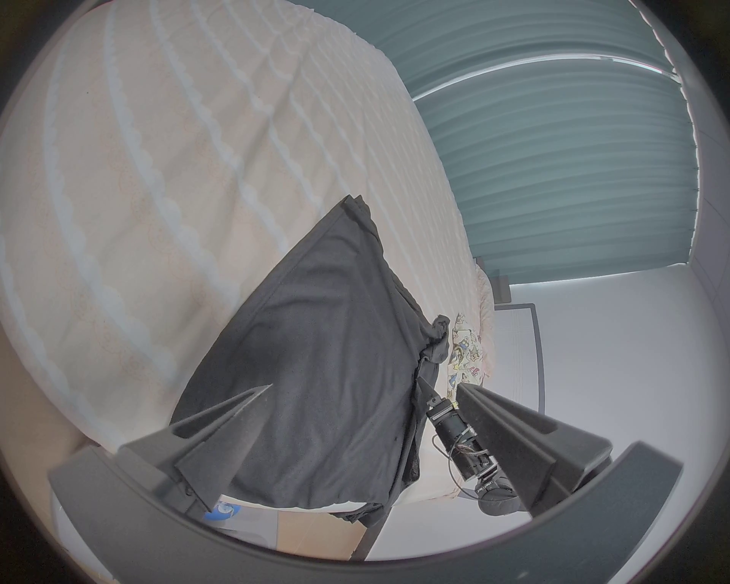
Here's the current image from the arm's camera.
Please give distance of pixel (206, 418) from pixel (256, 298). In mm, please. Approximately 126 mm.
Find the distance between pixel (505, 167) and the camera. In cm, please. Approximately 106.3 cm.
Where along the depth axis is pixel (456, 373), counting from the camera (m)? Approximately 0.601 m.
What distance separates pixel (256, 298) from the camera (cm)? Approximately 16.4 cm.
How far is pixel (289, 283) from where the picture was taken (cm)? Approximately 19.2 cm.
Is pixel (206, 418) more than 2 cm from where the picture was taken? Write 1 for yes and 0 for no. 1
